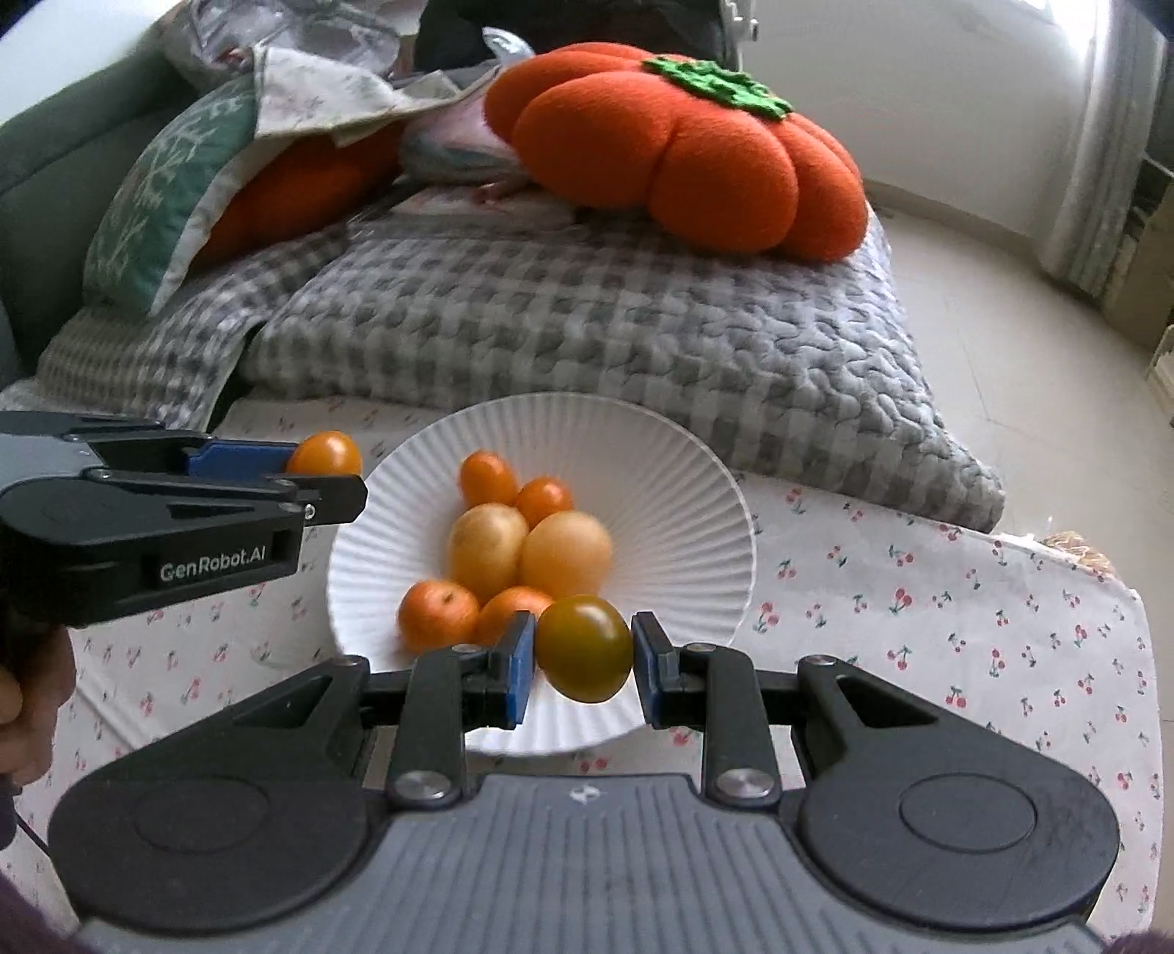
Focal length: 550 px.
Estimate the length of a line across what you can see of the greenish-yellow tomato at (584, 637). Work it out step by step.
Physical span: about 2.8 cm
Opposite edges: (584, 596), (584, 702)
Span in pixels = 702 - 596 = 106 px
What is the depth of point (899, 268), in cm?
137.1
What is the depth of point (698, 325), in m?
0.34
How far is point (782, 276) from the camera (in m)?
0.38
